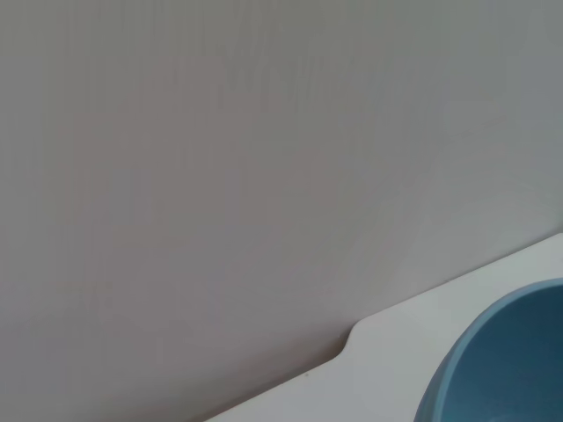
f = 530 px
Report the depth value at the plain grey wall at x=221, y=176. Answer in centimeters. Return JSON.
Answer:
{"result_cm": 30.2}
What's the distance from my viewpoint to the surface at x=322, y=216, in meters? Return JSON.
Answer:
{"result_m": 0.374}
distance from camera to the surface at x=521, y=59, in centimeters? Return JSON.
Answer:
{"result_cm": 43.1}
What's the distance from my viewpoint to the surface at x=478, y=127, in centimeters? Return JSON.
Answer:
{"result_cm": 44.1}
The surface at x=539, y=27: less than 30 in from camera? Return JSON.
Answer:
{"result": true}
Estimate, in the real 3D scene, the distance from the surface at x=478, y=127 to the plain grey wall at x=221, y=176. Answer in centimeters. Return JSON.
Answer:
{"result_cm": 24.6}
